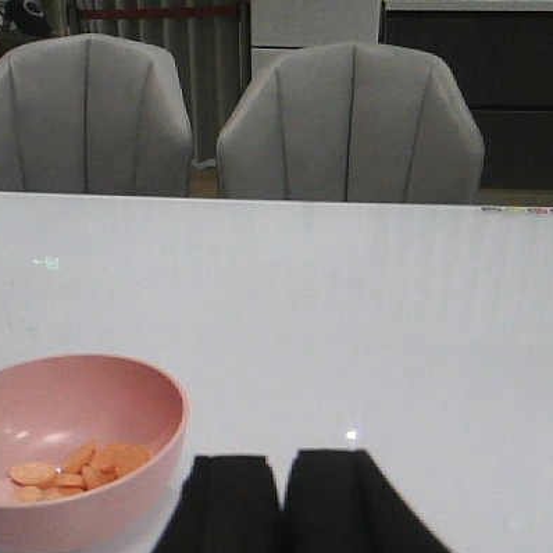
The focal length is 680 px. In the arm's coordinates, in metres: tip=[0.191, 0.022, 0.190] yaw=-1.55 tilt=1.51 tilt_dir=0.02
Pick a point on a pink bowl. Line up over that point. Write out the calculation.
Pink bowl: at (39, 409)
Spot straight below the gripper: (283, 504)
Offset right in the picture: about -0.145 m
Offset up in the picture: about 0.252 m
Picture right, in the arm's axes = (cos(yaw), sin(yaw)) = (cos(-1.55), sin(-1.55)) = (0.021, -1.000)
Picture up, in the arm's axes = (-sin(yaw), cos(yaw)) = (1.000, 0.021)
Move = offset right * picture right + offset up * picture up = -0.145 * (0.021, -1.000) + 0.252 * (1.000, 0.021) = (0.249, 0.150) m
Target = tip + move = (0.191, 0.022) + (0.249, 0.150) = (0.440, 0.172) m
Length of the move = sqrt(0.249^2 + 0.150^2) = 0.291 m
Lined up before the move (within 0.02 m)? 0.291 >= 0.02, so no
